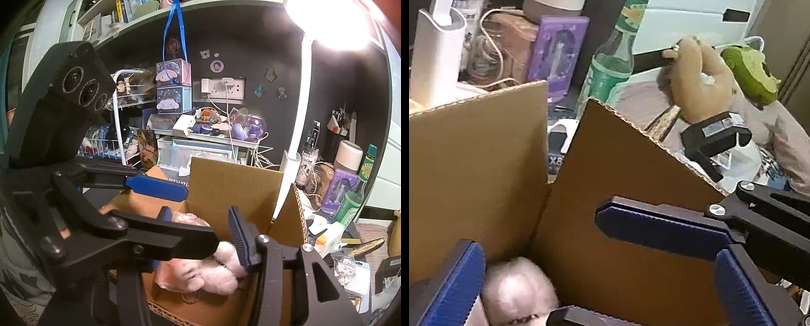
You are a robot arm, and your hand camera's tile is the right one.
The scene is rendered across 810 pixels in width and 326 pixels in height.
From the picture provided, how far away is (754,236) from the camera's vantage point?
0.459 ft

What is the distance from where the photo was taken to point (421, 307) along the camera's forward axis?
78mm

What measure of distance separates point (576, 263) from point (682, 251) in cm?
12.8

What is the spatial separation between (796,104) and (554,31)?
245.6cm

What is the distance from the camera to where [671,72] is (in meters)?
1.012

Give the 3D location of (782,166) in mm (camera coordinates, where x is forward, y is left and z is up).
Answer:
(1317, -679, -20)

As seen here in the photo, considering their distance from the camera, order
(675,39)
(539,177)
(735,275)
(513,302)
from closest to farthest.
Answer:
(735,275) < (513,302) < (539,177) < (675,39)

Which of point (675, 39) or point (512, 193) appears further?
point (675, 39)

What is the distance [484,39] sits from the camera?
1.551 ft

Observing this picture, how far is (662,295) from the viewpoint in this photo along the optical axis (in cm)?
22.0

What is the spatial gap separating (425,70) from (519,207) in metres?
0.244

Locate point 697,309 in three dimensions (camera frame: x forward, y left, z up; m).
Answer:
(0.207, -0.054, -0.090)

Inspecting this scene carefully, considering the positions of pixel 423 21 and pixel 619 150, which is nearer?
pixel 619 150

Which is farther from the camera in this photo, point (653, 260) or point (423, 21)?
point (423, 21)

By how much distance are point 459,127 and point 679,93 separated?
0.865 m

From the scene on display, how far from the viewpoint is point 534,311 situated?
22.4cm

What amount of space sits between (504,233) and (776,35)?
8.506ft

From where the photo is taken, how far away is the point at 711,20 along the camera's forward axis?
1.205m

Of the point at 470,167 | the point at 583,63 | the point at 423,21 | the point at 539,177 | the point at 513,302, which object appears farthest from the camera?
the point at 583,63

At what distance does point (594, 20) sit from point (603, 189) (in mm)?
401

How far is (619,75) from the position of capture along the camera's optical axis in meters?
0.413

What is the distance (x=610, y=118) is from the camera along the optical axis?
0.202 m

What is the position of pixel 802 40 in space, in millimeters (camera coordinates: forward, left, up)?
(2207, -1371, 846)
